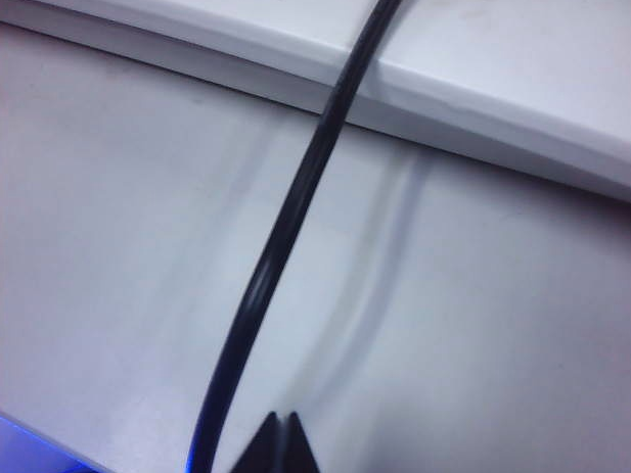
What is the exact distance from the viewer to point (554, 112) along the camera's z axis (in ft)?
0.43

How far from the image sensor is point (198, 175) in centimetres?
19.1

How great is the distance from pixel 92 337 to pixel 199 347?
0.128ft

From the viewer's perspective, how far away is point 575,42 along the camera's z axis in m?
0.14

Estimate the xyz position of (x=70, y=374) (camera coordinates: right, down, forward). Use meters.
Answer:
(-0.082, 0.046, 0.159)

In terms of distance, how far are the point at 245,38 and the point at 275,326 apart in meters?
0.10

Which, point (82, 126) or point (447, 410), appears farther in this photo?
point (82, 126)

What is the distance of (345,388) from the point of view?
0.495ft

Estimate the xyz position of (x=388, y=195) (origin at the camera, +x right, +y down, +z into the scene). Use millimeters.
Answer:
(28, -16, 179)

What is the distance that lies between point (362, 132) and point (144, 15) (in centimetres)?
9.1

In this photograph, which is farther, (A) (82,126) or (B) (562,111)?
(A) (82,126)

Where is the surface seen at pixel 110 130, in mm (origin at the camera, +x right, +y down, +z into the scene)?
(-89, -46, 205)

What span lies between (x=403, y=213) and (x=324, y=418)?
7.8 cm

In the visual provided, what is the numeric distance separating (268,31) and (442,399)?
13.1 cm

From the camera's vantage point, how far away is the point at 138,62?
220mm

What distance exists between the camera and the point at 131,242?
0.589 ft

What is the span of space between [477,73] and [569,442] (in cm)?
11.5

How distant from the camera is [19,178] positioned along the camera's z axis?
0.647 feet

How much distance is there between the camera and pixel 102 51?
8.94 inches

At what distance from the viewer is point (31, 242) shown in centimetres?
18.3
